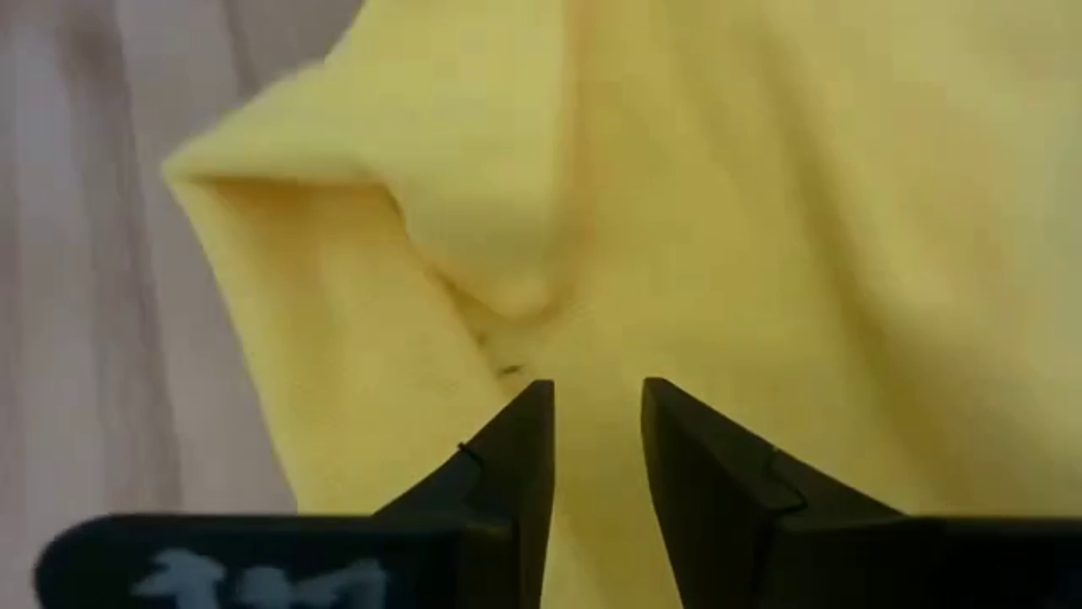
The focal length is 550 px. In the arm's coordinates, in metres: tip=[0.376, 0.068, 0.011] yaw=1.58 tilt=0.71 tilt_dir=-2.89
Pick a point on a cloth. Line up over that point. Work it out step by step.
Cloth: pixel (731, 195)
Going straight down, the gripper lands at: (607, 416)
Error right in the image ~ 0.035 m
Error up in the image ~ 0.059 m
Image right, in the arm's axes = (cos(yaw), sin(yaw)) = (cos(1.58), sin(1.58)) = (-0.009, 1.000)
Image up, in the arm's axes = (-sin(yaw), cos(yaw)) = (-1.000, -0.009)
Move = error right * image right + error up * image up = 0.035 * (-0.009, 1.000) + 0.059 * (-1.000, -0.009) = (-0.059, 0.034) m
Target = tip + move = (0.376, 0.068) + (-0.059, 0.034) = (0.317, 0.102) m
Distance to move = sqrt((-0.059)**2 + 0.034**2) = 0.068 m
Lined up already (within 0.02 m)? 0.068 >= 0.02, so no
